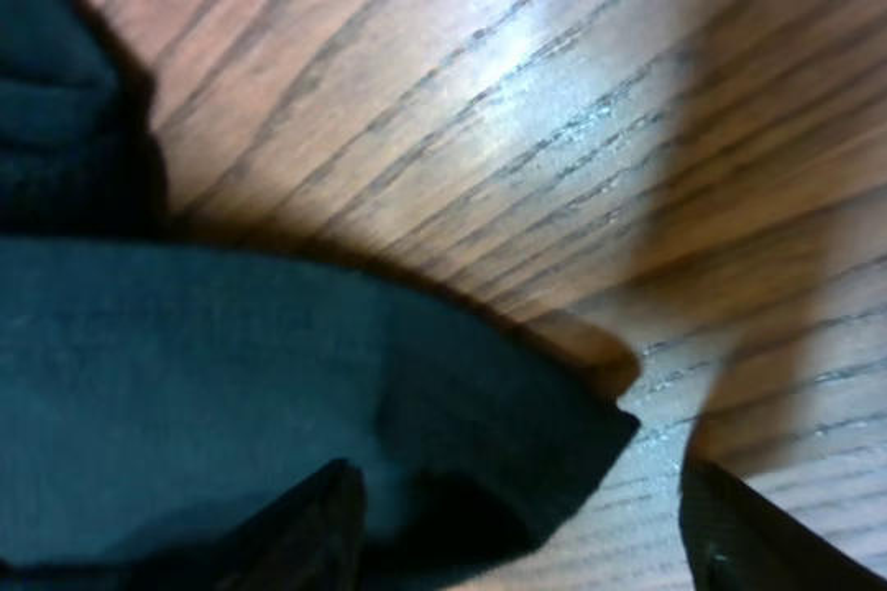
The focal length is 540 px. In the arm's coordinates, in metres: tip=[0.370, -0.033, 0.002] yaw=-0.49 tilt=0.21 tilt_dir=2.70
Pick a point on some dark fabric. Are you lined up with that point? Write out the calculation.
Dark fabric: pixel (209, 368)
Spot straight below the gripper: (520, 486)
Offset right in the image: about -0.062 m
Offset up in the image: about 0.016 m
Image right, in the arm's axes = (cos(yaw), sin(yaw)) = (cos(-0.49), sin(-0.49)) = (0.882, -0.471)
Image up, in the arm's axes = (-sin(yaw), cos(yaw)) = (0.471, 0.882)
Move = offset right * image right + offset up * image up = -0.062 * (0.882, -0.471) + 0.016 * (0.471, 0.882) = (-0.047, 0.043) m
Goal = tip + move = (0.370, -0.033) + (-0.047, 0.043) = (0.323, 0.010) m
Length of the move = sqrt((-0.047)^2 + 0.043^2) = 0.064 m
Lined up (within 0.02 m)? 0.064 >= 0.02, so no
